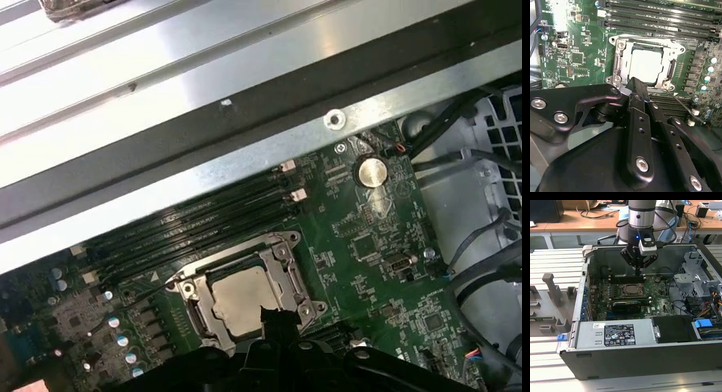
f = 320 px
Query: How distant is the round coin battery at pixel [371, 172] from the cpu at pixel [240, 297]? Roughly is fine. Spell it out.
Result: Five inches
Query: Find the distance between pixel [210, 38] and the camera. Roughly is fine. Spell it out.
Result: Nine inches
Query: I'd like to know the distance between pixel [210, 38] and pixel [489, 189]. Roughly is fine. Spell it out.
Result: Ten inches
